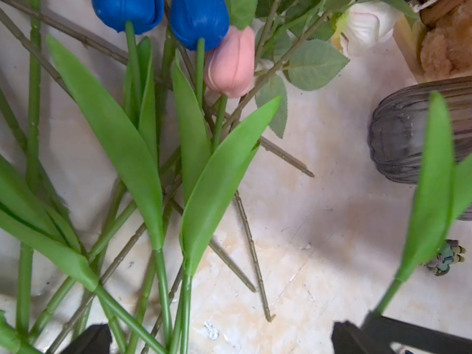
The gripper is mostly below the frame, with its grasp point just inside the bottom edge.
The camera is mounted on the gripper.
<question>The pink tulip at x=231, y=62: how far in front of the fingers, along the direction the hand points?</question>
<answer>12.0 cm</answer>
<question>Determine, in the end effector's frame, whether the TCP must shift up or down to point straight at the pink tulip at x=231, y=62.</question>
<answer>up</answer>
